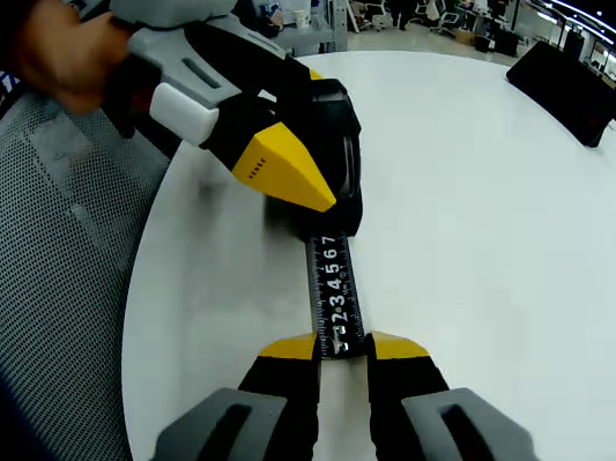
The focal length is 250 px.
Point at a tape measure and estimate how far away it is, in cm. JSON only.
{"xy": [339, 321], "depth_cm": 11.5}
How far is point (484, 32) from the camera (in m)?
2.759
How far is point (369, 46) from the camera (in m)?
2.532
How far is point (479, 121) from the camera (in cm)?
24.5
